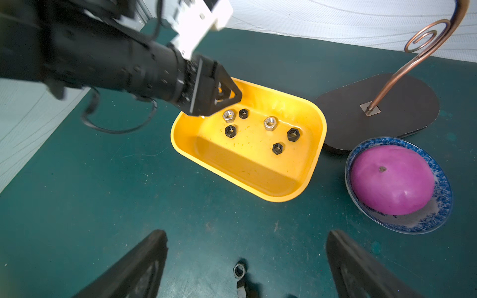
### To get the pink ball located at 392,178 centred in the shot as soon as possible, should the camera turn right or left?
right

### Gripper shoves the pink ball located at 392,178 sideways, camera view: which way does it go, right or left?
right

